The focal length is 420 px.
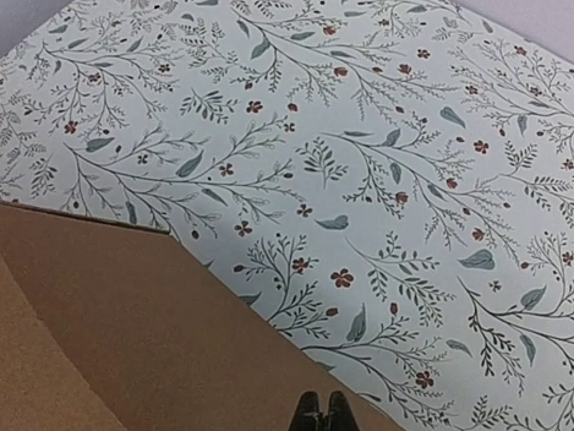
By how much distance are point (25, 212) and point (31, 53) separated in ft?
1.42

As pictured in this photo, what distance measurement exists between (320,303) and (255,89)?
23.4cm

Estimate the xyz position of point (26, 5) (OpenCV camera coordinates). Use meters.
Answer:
(-0.418, -0.319, 0.512)

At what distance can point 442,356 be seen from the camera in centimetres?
29.9

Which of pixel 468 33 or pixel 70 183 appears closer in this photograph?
pixel 70 183

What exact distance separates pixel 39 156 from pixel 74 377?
1.193ft

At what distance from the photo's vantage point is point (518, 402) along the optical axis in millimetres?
276

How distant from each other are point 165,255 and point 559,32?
54.1cm

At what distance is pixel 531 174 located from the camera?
14.60 inches

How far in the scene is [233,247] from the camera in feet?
1.14

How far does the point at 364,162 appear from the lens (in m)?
0.38

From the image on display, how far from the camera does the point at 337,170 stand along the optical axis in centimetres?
37.9

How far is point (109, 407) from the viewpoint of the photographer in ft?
0.38

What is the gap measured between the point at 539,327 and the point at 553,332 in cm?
1.6

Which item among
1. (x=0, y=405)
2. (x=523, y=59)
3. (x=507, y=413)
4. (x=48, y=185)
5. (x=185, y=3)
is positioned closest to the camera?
(x=0, y=405)

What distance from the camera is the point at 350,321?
31.6 cm

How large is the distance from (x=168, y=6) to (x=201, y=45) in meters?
0.11

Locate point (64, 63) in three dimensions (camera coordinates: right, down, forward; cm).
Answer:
(-29.3, -19.2, 46.6)

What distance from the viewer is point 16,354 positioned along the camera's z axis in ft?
0.38

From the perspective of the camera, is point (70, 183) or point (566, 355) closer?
point (566, 355)

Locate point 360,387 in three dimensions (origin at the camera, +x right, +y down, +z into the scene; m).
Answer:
(0.053, 0.130, 0.293)

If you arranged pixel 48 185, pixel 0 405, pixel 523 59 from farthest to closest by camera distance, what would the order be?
pixel 523 59 > pixel 48 185 > pixel 0 405

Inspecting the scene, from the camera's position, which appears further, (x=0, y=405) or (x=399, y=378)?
(x=399, y=378)
